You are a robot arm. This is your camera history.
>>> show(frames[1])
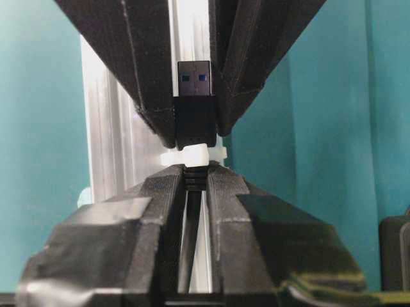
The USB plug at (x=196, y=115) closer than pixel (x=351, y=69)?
yes
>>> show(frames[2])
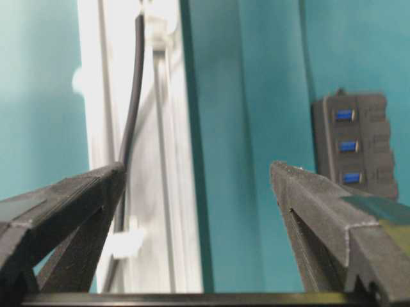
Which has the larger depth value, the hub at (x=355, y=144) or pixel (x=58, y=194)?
the hub at (x=355, y=144)
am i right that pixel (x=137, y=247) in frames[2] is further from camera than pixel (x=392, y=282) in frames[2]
yes
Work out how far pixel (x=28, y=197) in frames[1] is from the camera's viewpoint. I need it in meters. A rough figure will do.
0.20 metres
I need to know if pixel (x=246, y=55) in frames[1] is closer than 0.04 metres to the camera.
no
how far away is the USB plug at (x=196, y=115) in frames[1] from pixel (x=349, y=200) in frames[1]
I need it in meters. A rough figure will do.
0.12 metres
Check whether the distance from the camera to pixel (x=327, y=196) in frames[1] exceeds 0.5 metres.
no
